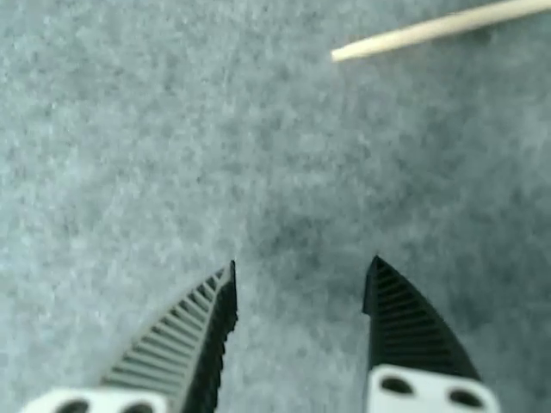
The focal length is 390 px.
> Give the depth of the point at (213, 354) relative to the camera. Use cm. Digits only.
10
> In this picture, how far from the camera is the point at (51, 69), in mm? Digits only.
154
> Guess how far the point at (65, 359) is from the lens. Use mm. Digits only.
167
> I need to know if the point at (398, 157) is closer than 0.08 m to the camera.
no
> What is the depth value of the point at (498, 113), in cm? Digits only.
14
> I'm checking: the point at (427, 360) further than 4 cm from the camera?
yes
